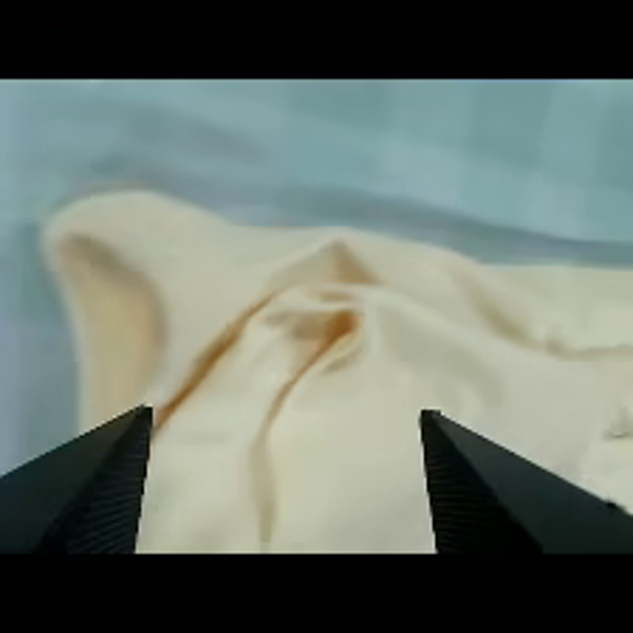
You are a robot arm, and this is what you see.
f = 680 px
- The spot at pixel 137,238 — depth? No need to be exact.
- approximately 21cm
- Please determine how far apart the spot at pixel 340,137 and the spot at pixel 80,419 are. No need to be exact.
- approximately 13cm
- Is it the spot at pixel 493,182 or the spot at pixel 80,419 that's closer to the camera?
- the spot at pixel 80,419
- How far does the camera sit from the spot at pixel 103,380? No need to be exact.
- approximately 22cm
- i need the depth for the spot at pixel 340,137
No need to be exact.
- approximately 24cm
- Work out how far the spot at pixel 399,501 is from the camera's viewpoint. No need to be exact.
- approximately 31cm
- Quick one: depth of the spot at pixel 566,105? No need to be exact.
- approximately 29cm
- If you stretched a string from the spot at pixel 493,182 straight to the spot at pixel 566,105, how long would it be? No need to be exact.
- approximately 5cm
